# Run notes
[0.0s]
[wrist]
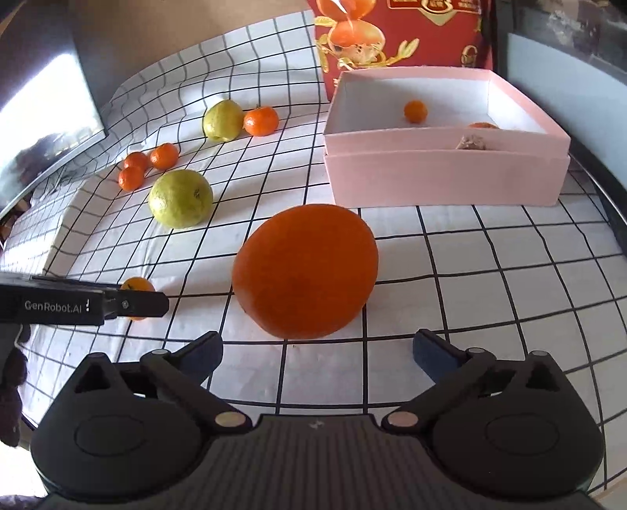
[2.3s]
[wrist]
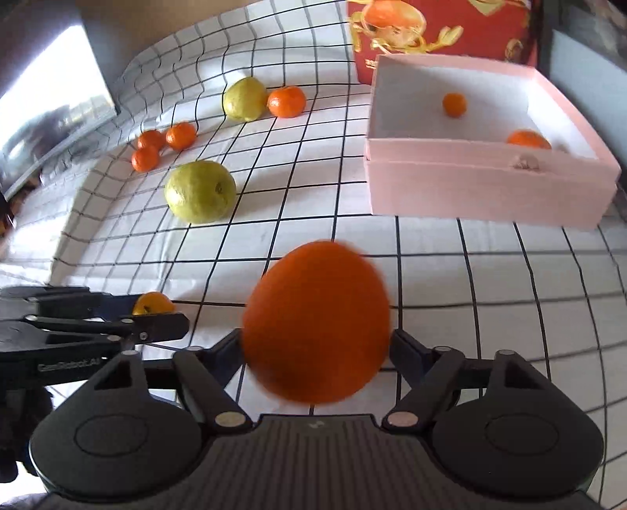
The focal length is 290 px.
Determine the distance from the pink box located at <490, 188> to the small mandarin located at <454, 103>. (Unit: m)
0.161m
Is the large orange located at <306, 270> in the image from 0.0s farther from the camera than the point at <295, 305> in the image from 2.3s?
yes
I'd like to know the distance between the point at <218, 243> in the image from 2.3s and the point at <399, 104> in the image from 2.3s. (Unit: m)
0.261m
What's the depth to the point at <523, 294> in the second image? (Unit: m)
0.156m
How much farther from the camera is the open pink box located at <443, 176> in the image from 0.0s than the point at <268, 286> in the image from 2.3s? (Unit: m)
0.079m
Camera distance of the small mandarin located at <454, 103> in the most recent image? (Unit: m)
0.262m
